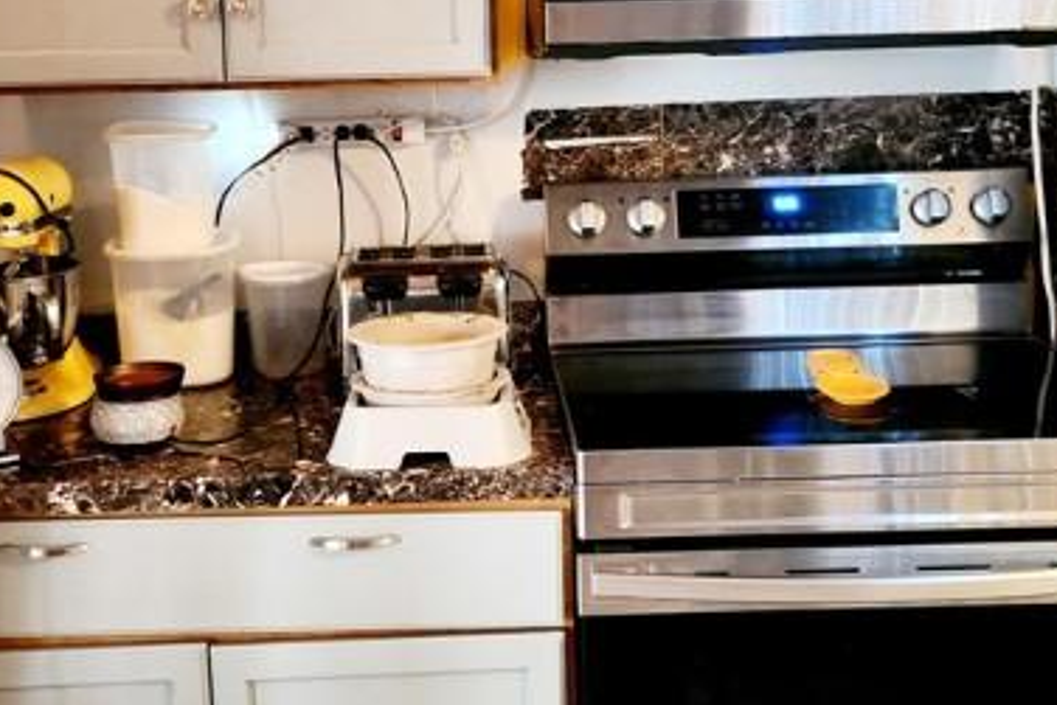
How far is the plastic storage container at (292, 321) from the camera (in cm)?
230.1
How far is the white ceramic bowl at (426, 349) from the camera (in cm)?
192.1
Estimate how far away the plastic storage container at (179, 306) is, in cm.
221.3
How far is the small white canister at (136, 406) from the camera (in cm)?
192.9
